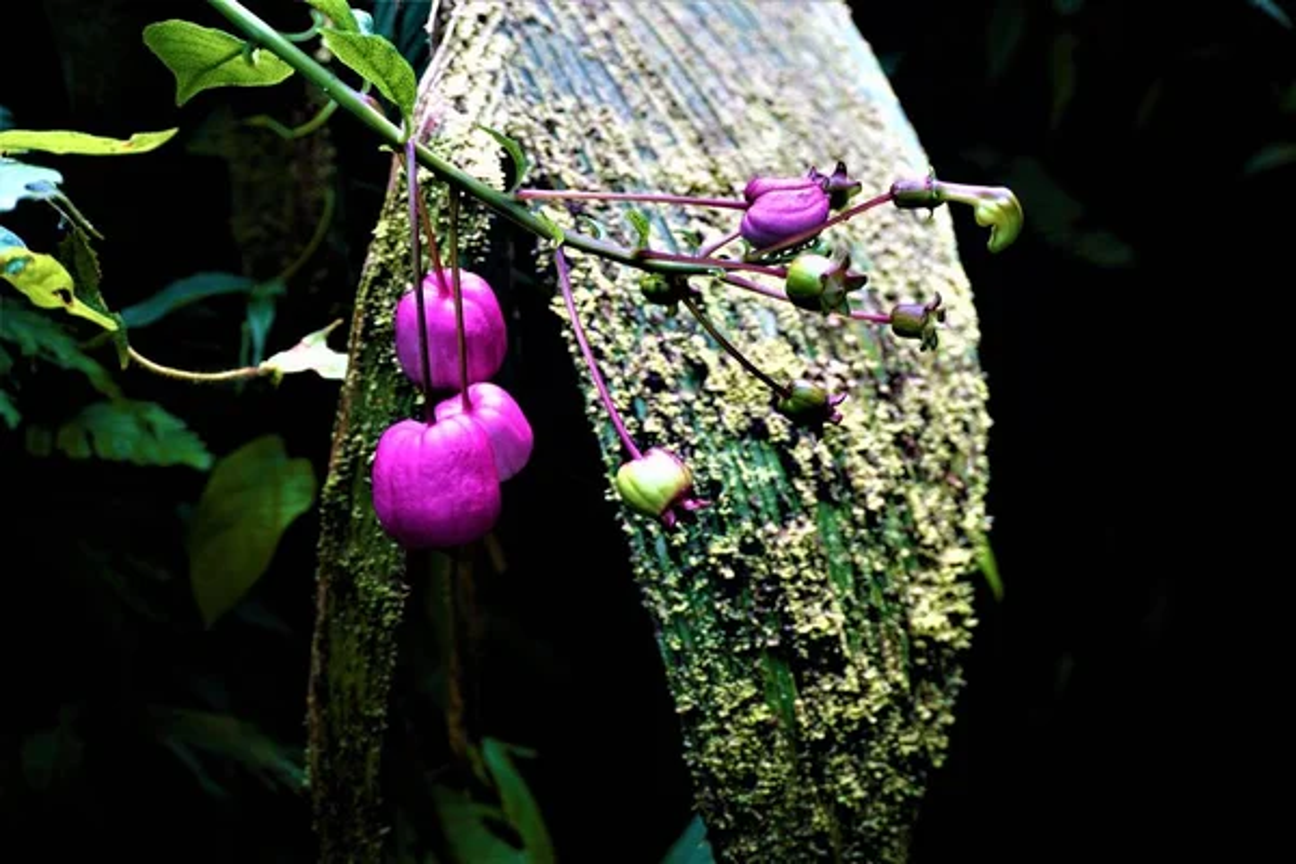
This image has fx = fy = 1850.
Q: Estimate the camera's range to the pink fruit cluster. Use meters.
A: 0.266 m
Q: Tell me if the small pink fruit at (435,482) is farther away than the green leaf at (245,521). True or false?
A: False
Q: What depth does the camera see the point at (882,232) at, in meters?
A: 0.386 m
Q: At what distance from the camera does the pink balloon-shaped fruit at (495,424) appear, in meters?
A: 0.275 m
